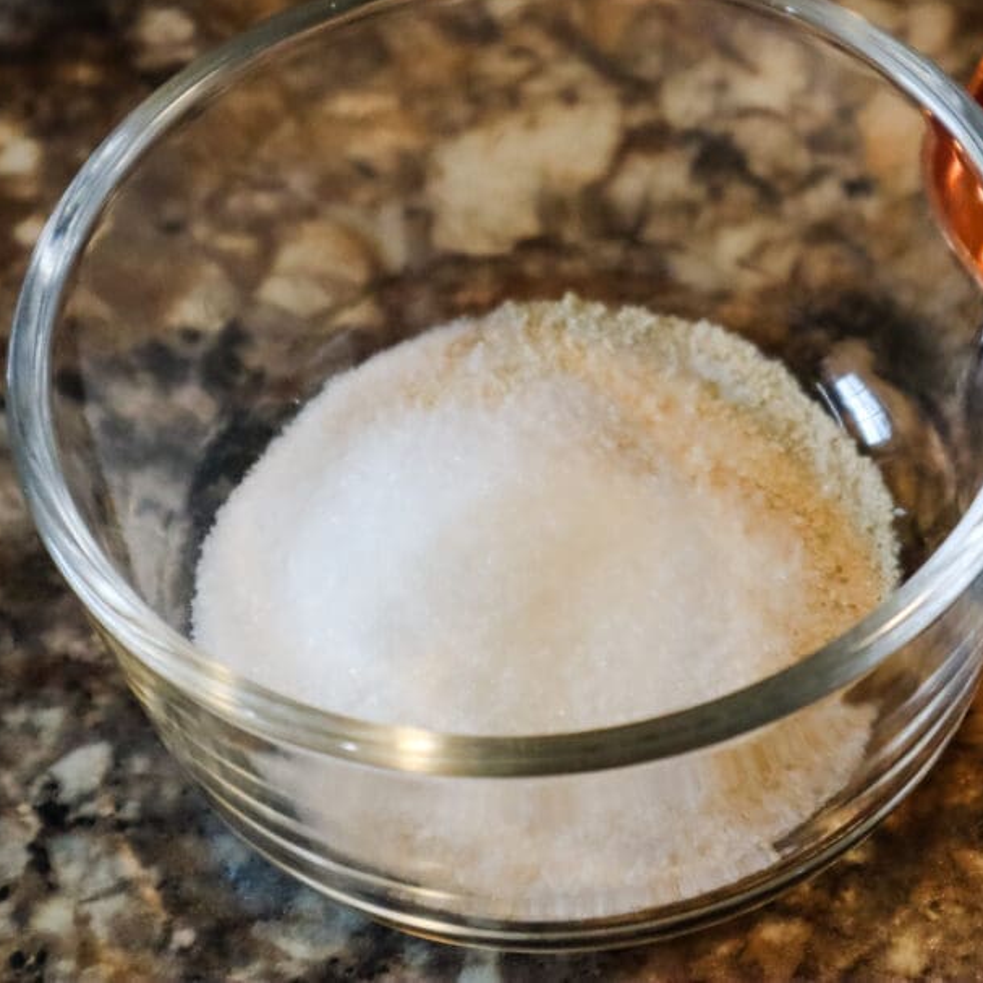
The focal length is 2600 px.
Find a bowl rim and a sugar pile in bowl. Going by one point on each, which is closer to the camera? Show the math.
Bowl rim: at (603, 744), depth ~ 21.6 cm
Sugar pile in bowl: at (551, 595), depth ~ 25.1 cm
Compare the depths: 21.6 < 25.1
Answer: bowl rim
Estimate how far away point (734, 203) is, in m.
0.293
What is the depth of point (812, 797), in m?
0.239
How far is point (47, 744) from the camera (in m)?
0.259
